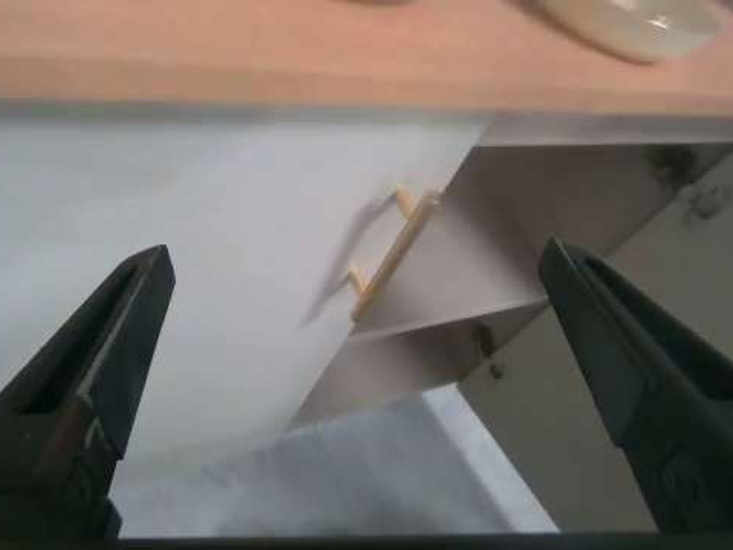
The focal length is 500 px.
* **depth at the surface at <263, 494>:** 31.8 inches
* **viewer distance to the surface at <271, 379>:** 19.9 inches
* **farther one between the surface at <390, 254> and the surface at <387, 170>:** the surface at <390, 254>
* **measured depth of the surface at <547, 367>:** 30.5 inches
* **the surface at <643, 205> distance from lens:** 24.4 inches
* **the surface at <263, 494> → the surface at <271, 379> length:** 15.9 inches
